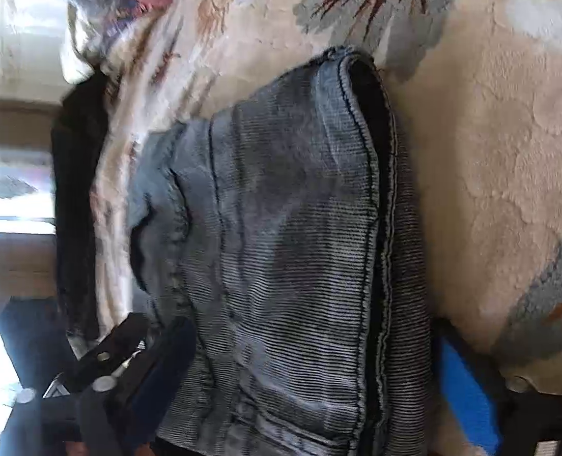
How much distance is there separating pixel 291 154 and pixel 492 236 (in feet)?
0.256

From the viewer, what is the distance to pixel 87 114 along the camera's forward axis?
70.4 cm

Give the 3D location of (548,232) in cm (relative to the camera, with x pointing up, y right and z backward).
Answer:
(-0.1, 7.9, -6.8)

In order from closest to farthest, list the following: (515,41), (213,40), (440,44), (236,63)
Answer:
(515,41), (440,44), (236,63), (213,40)

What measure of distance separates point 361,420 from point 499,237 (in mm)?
76

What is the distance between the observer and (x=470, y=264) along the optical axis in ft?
0.293

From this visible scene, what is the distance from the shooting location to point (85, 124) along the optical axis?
690 mm

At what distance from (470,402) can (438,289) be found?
43mm

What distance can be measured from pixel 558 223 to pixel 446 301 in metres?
0.047

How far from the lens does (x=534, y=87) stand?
6.9cm

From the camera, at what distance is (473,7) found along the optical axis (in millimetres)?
83

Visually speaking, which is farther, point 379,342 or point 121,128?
point 121,128

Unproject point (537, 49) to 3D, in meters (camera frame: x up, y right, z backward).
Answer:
(0.061, 0.085, -0.065)

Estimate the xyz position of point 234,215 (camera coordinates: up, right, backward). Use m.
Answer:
(0.005, -0.020, -0.135)

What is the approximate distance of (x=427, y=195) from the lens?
0.340 ft

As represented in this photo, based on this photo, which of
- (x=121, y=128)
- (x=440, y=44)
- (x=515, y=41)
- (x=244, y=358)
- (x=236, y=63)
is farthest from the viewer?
(x=121, y=128)

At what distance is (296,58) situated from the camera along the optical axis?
167 mm

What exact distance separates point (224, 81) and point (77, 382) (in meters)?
0.240

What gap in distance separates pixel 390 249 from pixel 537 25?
0.100 m

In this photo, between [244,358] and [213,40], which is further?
[213,40]

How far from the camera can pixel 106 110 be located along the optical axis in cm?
71.8

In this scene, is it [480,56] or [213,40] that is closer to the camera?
[480,56]

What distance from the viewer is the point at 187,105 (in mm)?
289
